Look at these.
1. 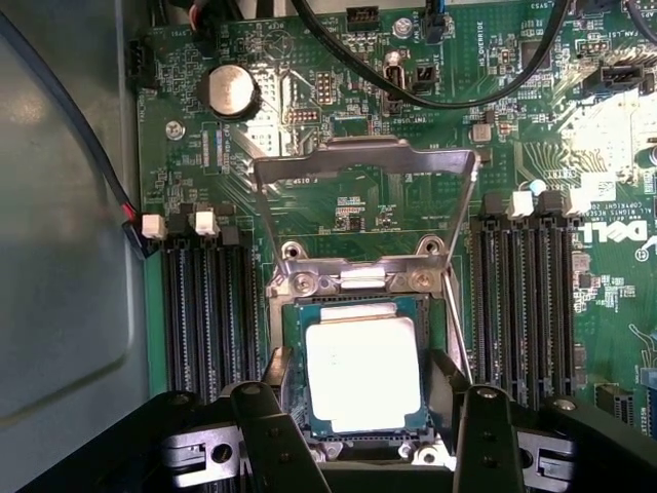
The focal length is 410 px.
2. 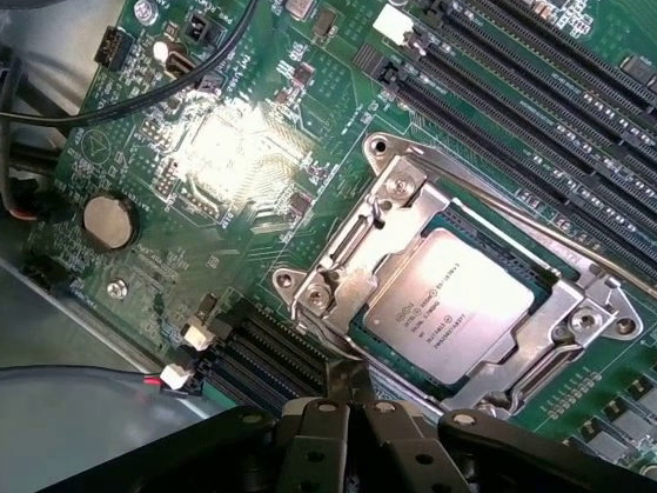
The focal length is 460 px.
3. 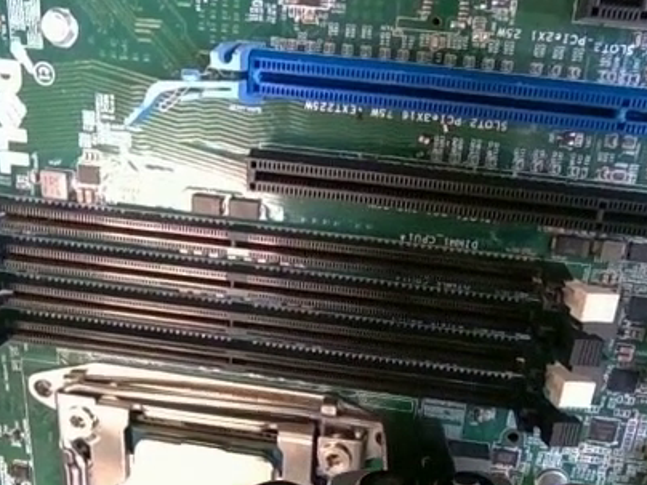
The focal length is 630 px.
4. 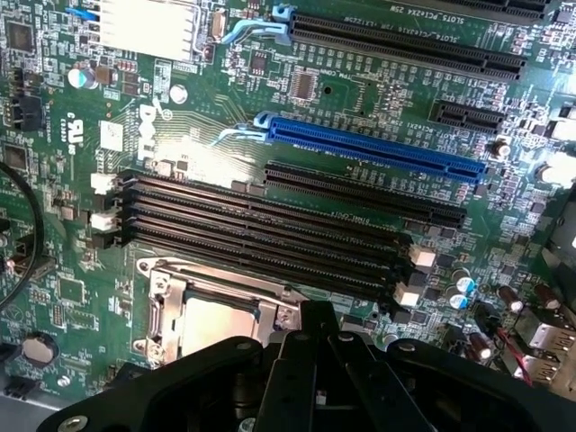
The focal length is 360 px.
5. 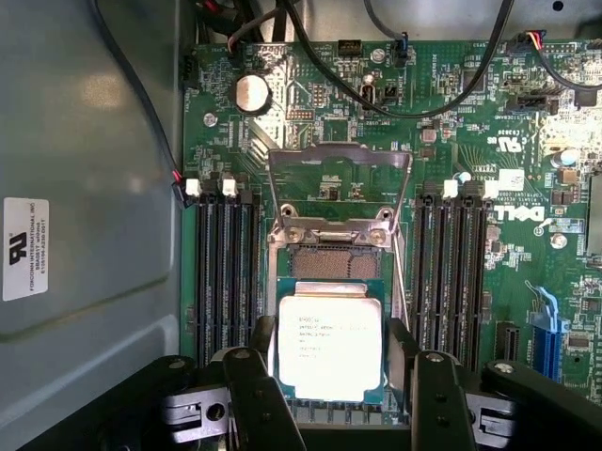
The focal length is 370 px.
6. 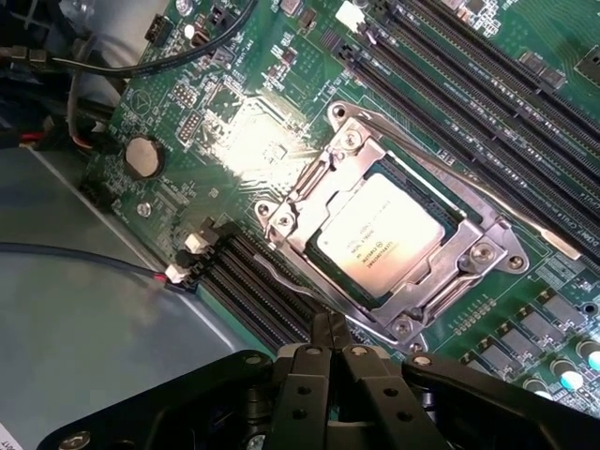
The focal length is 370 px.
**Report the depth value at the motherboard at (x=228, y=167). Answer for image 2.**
Approximately 0.158 metres

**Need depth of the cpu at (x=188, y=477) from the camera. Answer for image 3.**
Approximately 0.166 metres

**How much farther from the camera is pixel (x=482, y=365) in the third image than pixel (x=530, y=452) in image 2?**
0.056 metres

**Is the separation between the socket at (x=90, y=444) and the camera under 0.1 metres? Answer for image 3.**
No

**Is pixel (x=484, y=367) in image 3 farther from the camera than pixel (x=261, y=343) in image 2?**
No

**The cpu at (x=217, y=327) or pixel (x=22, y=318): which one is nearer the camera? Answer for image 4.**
The cpu at (x=217, y=327)

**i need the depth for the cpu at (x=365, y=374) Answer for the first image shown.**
Approximately 0.147 metres

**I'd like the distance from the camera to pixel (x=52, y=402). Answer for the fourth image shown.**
Approximately 0.236 metres

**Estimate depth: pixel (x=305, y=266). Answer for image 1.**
Approximately 0.160 metres

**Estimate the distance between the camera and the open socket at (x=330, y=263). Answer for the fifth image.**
Approximately 0.207 metres

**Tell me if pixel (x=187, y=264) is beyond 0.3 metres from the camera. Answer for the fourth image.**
No

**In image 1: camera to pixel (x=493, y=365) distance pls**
Approximately 0.159 metres

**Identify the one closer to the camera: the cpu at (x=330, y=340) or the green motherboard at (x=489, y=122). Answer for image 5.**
The cpu

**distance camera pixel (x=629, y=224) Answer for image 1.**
Approximately 0.158 metres

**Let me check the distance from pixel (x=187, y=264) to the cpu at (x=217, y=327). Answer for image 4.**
Approximately 0.038 metres

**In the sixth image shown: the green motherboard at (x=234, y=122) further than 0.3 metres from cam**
No

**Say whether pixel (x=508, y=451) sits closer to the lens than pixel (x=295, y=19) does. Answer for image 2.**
Yes

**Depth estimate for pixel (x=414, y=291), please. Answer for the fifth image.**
Approximately 0.206 metres

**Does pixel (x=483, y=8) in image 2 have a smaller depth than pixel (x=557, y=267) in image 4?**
Yes

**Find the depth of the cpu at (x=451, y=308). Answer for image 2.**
Approximately 0.147 metres

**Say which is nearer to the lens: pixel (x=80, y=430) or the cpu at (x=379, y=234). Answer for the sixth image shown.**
Pixel (x=80, y=430)

